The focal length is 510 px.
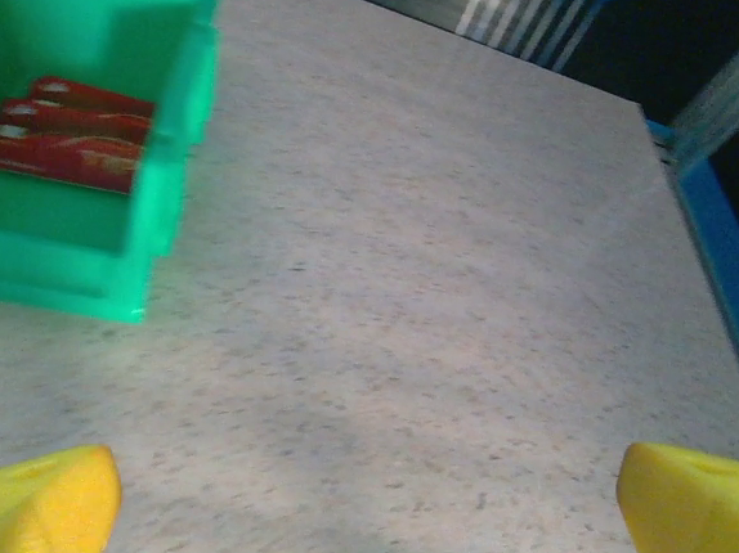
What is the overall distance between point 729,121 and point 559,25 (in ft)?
0.666

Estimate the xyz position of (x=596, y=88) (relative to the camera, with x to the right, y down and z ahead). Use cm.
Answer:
(24.5, -20.3, 54.6)

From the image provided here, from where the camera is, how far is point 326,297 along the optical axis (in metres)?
0.279

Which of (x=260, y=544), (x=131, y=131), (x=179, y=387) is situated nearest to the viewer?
(x=260, y=544)

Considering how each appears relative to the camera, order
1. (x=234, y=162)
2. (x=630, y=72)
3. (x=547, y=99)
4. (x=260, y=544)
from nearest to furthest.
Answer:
(x=260, y=544) → (x=234, y=162) → (x=547, y=99) → (x=630, y=72)

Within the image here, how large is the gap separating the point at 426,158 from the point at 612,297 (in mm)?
165

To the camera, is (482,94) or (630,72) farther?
(630,72)

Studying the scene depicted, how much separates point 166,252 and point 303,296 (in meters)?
0.074

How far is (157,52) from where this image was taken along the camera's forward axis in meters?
0.283

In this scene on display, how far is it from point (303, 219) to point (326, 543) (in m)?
0.178

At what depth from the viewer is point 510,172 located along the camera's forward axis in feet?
1.320

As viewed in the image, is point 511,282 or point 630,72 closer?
point 511,282

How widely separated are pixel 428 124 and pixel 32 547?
15.14 inches

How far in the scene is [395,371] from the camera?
0.265 m

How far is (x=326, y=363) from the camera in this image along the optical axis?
255mm

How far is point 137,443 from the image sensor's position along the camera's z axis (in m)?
0.206

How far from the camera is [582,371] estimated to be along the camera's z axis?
30.6 centimetres

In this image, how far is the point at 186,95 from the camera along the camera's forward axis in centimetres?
22.3

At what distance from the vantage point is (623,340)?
333mm

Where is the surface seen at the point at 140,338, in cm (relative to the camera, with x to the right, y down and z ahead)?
(-10.7, 2.9, 23.2)

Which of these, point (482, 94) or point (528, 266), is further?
point (482, 94)

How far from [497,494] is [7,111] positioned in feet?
1.055

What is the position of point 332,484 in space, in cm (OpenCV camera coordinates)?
(-1.6, 9.2, 22.2)
